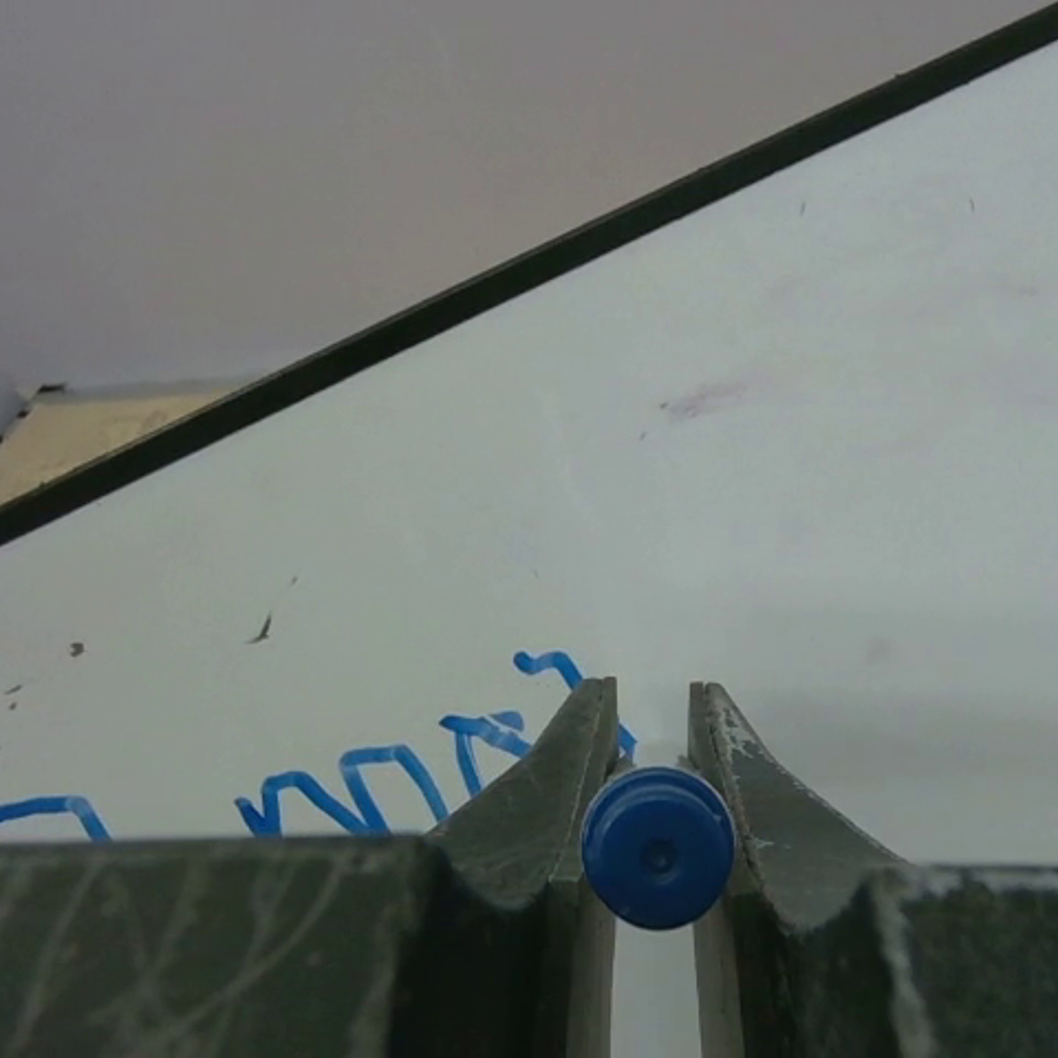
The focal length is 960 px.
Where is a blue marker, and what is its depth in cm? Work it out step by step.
Pixel: (655, 827)
Edges: (659, 768), (659, 929)
Size in the image = 929 - 768 = 161 px
Physical size ~ 1.4 cm
Distance from the camera = focal length * physical size / size in the image = 960 * 1.4 / 161 = 8.3 cm
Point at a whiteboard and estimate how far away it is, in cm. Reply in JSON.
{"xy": [849, 446], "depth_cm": 16.1}
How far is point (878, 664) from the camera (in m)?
0.171
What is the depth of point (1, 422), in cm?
80.8
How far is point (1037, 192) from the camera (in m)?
0.154
